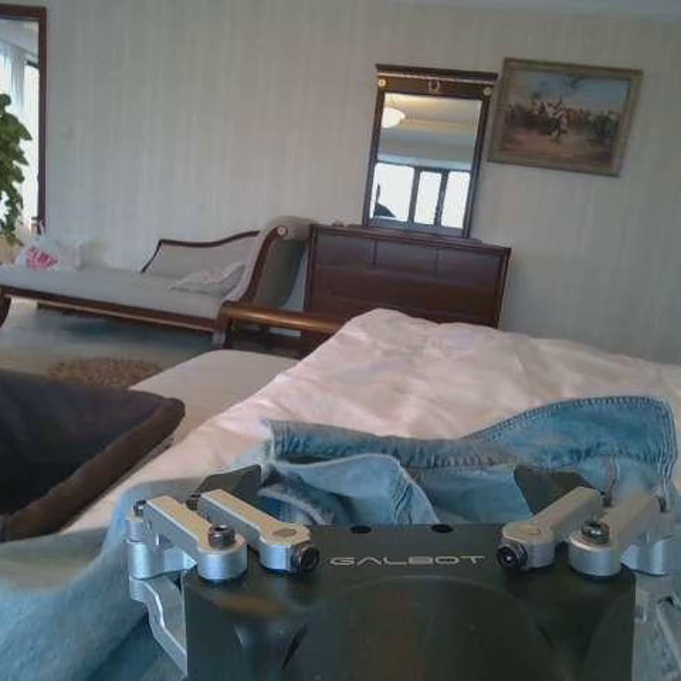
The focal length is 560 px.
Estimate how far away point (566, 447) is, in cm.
61.3
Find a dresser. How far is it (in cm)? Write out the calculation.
Location: (362, 268)
Opposite edges: (308, 270), (503, 282)
Size in pixels = √((503 - 308)² + (282 - 270)²) = 195 px
True size ≈ 113.5 cm
Distance = focal length × true size / size in pixels = 560 × 113.5 / 195 = 325.9 cm
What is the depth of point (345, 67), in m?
3.55
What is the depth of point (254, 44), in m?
3.61
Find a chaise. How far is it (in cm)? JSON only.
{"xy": [119, 294], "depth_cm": 327.9}
